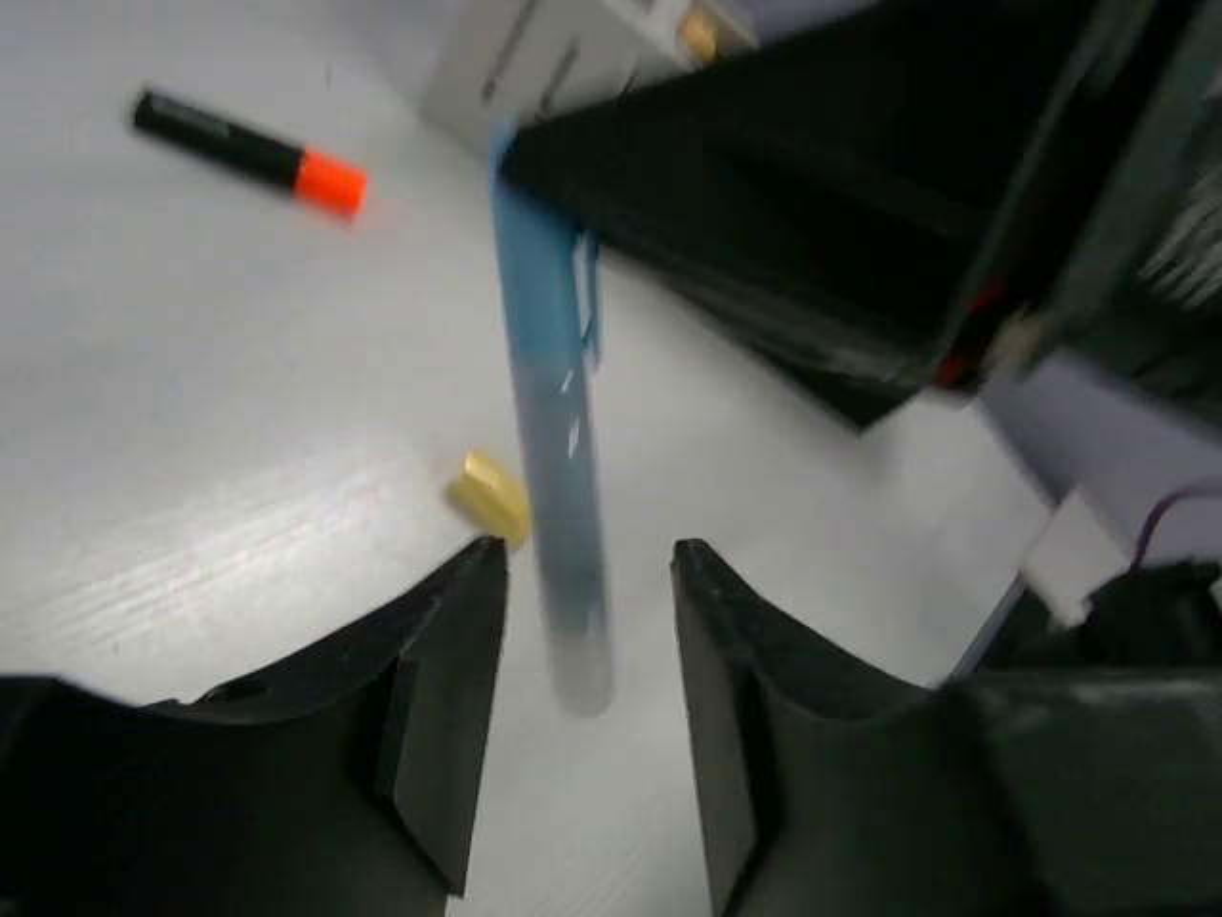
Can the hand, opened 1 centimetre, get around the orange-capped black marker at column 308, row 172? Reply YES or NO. NO
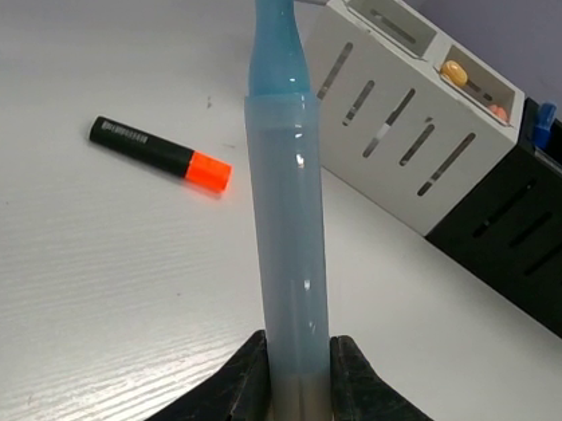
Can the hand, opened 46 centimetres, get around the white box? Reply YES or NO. YES
